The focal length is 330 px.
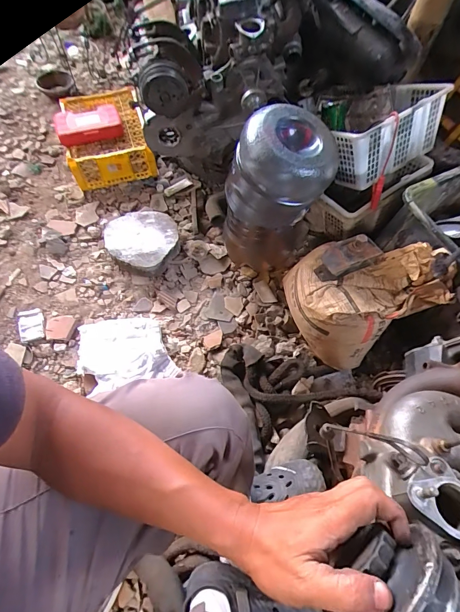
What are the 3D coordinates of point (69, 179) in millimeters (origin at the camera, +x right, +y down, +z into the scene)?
(-659, -521, 1368)

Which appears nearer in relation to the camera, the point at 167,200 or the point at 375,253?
the point at 375,253

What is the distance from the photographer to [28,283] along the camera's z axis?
109.5 centimetres

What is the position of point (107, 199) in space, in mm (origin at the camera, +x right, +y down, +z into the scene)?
(-485, -422, 1316)

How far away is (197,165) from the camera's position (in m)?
1.31

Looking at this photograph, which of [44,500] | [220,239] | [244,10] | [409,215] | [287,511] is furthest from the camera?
[220,239]

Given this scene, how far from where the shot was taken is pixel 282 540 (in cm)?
25.5

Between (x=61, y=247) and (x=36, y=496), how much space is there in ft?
3.25

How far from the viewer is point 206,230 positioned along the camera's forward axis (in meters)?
1.25

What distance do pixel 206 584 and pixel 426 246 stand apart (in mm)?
859

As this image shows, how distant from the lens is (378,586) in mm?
224

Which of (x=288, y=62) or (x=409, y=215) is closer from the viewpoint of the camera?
(x=409, y=215)

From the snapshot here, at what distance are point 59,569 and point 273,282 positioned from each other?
934 millimetres

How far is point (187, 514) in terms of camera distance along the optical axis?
0.921 ft

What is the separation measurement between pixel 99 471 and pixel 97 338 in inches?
29.80

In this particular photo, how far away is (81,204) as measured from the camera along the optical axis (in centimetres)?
130.1

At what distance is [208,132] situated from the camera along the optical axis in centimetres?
110.6

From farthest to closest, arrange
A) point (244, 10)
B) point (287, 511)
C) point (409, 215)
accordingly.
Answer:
point (244, 10) → point (409, 215) → point (287, 511)

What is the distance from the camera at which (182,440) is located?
34.8 cm

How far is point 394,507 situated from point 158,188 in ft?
4.29

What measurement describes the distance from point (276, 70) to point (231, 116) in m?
0.18

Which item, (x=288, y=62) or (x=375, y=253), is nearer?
(x=375, y=253)

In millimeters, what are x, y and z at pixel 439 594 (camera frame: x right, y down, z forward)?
(136, 187, 216)
